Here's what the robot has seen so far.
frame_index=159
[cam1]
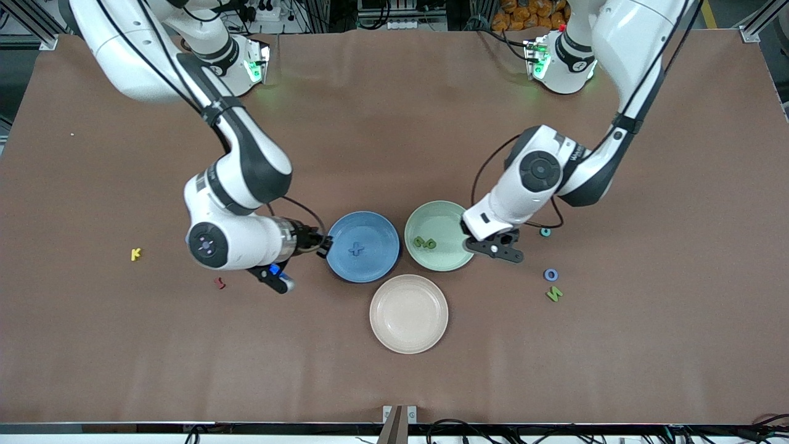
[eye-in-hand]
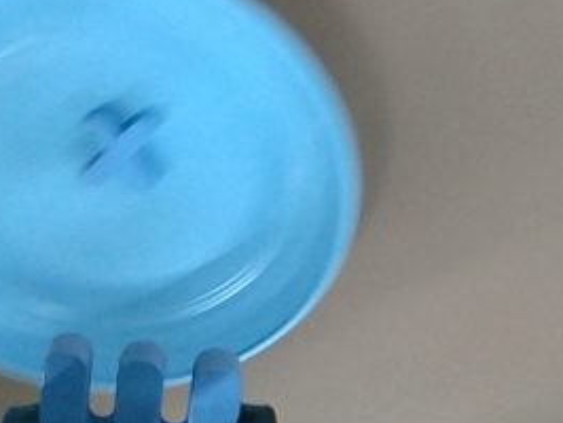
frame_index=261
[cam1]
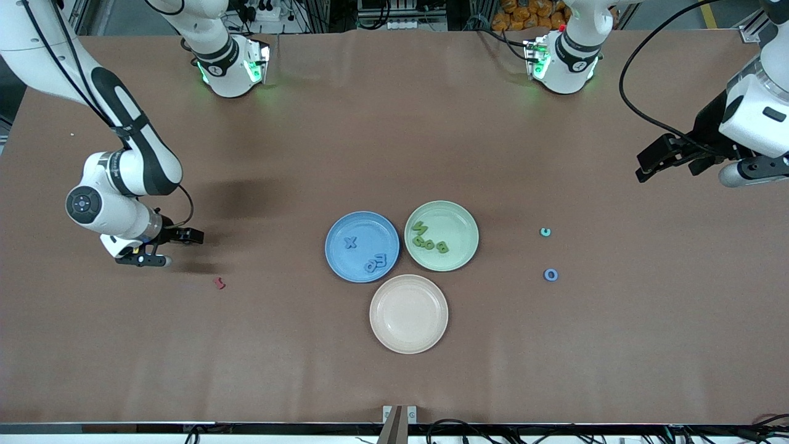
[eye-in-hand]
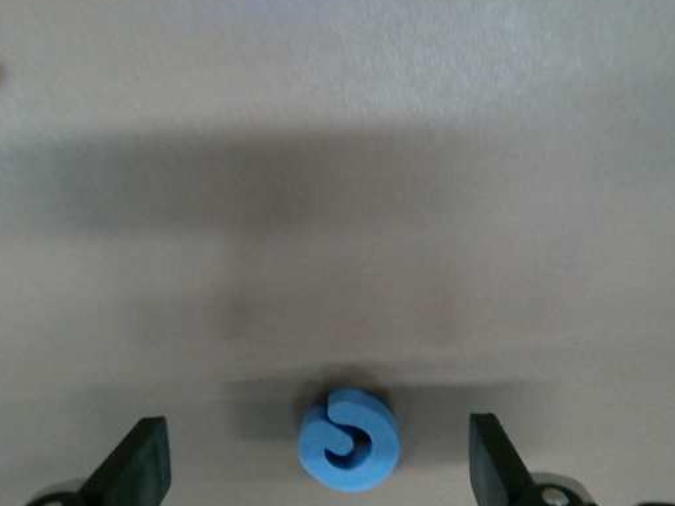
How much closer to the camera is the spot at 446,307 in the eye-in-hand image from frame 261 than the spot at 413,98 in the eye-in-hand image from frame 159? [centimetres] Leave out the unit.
14.6
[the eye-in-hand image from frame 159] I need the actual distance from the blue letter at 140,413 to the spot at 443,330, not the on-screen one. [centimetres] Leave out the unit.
24.3
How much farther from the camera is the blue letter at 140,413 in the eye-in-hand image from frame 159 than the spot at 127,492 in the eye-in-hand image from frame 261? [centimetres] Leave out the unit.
2.5
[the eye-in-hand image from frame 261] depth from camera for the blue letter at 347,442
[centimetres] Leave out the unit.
16.2
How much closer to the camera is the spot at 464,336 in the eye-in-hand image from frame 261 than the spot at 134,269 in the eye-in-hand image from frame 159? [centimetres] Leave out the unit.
17.0
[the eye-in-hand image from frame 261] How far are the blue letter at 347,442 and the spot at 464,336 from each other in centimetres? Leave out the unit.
5.0
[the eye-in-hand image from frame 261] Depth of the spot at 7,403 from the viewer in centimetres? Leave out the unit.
17.2
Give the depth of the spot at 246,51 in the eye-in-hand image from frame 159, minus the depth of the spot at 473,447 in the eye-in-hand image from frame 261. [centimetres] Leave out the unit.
13.2
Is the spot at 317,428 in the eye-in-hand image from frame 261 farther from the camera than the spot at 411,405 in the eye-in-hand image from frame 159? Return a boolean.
False
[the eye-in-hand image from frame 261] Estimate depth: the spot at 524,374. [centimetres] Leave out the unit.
16.3
